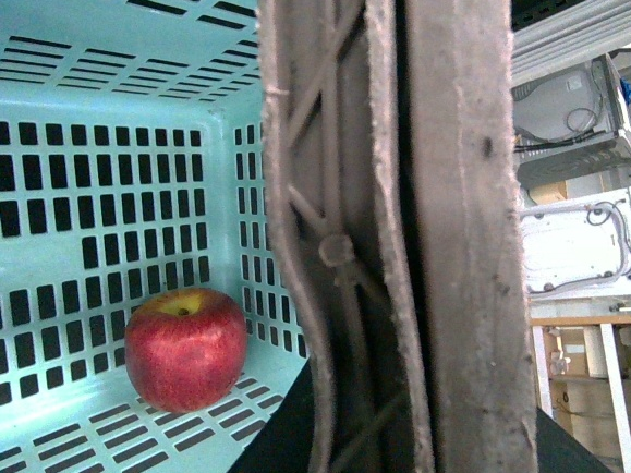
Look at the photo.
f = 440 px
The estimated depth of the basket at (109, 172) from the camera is 29.4 centimetres.
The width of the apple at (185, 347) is 7.3 centimetres.
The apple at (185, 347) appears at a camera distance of 26.3 centimetres.
